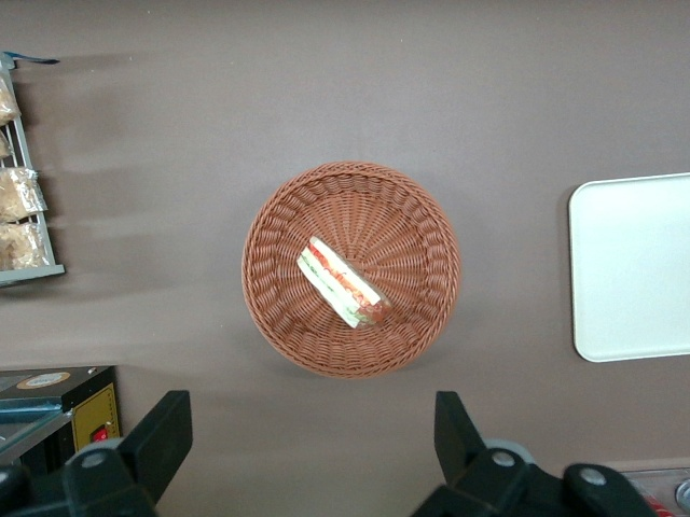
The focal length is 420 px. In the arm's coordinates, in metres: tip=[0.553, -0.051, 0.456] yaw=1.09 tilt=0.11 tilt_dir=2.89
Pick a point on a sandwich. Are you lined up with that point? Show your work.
Sandwich: pixel (345, 282)
Where the gripper would land: (343, 287)
Gap right in the picture ≈ 0.001 m
Gap up in the picture ≈ 0.006 m
Picture right, in the arm's axes = (cos(yaw), sin(yaw)) = (cos(1.09), sin(1.09)) = (0.462, 0.887)
Picture up, in the arm's axes = (-sin(yaw), cos(yaw)) = (-0.887, 0.462)
Move = gap right · picture right + gap up · picture up = 0.001 · (0.462, 0.887) + 0.006 · (-0.887, 0.462) = (-0.005, 0.004) m
Target = tip + move = (0.553, -0.051) + (-0.005, 0.004) = (0.548, -0.047) m
Length of the move = √((-0.005)² + 0.004²) = 0.006 m
Lined up (within 0.02 m)? 0.006 < 0.02, so yes
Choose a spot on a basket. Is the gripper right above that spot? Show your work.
Basket: pixel (280, 323)
Where the gripper would land: (343, 287)
Gap right in the picture ≈ -0.092 m
Gap up in the picture ≈ -0.058 m
Picture right, in the arm's axes = (cos(yaw), sin(yaw)) = (cos(1.09), sin(1.09)) = (0.462, 0.887)
Picture up, in the arm's axes = (-sin(yaw), cos(yaw)) = (-0.887, 0.462)
Move = gap right · picture right + gap up · picture up = -0.092 · (0.462, 0.887) + (-0.058) · (-0.887, 0.462) = (0.009, -0.108) m
Target = tip + move = (0.553, -0.051) + (0.009, -0.108) = (0.562, -0.159) m
Length of the move = √(0.009² + (-0.108)²) = 0.108 m
Lined up (within 0.02 m)? 0.108 ≥ 0.02, so no
